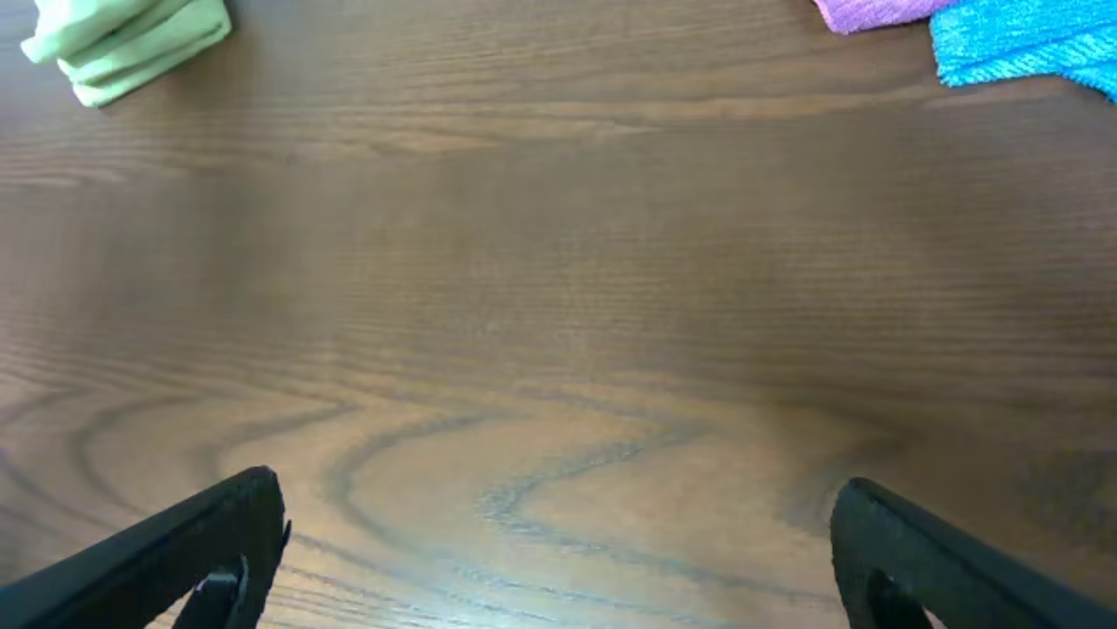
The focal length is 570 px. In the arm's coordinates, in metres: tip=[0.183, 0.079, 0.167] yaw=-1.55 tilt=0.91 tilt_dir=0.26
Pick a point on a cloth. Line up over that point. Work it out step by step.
Cloth: pixel (1021, 37)
Going straight down, the gripper lands at: (674, 559)
Error right in the picture ≈ 0.191 m
Error up in the picture ≈ 0.233 m
Picture right, in the arm's axes = (cos(yaw), sin(yaw)) = (cos(-1.55), sin(-1.55)) = (0.021, -1.000)
Picture up, in the arm's axes = (-sin(yaw), cos(yaw)) = (1.000, 0.021)
Move = error right × picture right + error up × picture up = 0.191 × (0.021, -1.000) + 0.233 × (1.000, 0.021) = (0.237, -0.186) m
New position = tip + move = (0.183, 0.079) + (0.237, -0.186) = (0.420, -0.107) m
Length of the move = √(0.237² + (-0.186)²) = 0.301 m
Already lined up (within 0.02 m)? 0.301 ≥ 0.02, so no
